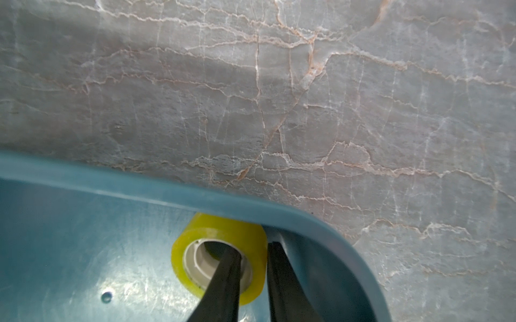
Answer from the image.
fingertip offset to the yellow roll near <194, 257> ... Left by 31 mm / up by 5 mm / back by 3 mm
